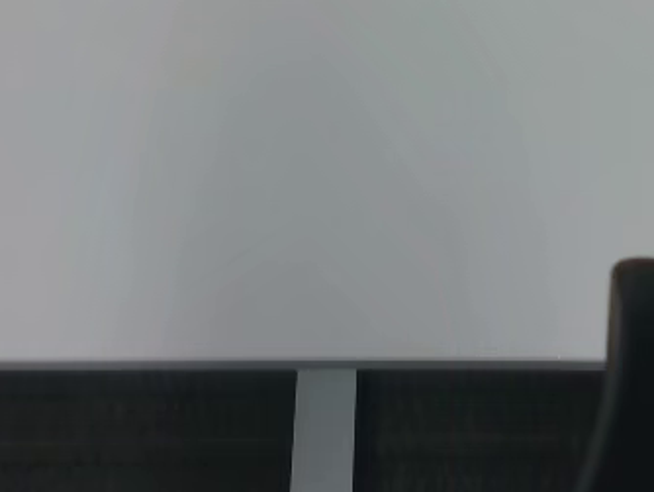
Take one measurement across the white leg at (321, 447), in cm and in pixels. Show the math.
Physical size ≈ 6.7 cm
Endpoints: (291, 447), (354, 449)
Apparent size = √((354 − 291)² + (449 − 447)²) = 63 px
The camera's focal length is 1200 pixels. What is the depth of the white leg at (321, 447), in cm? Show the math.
Depth = focal length × physical size / apparent size = 1200 × 6.7 / 63 = 127.6 cm
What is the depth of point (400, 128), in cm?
51.2
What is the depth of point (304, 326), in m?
0.477
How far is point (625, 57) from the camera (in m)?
0.524
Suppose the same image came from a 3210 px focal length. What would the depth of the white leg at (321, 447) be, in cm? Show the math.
Depth = focal length × physical size / apparent size = 3210 × 6.7 / 63 = 341.4 cm
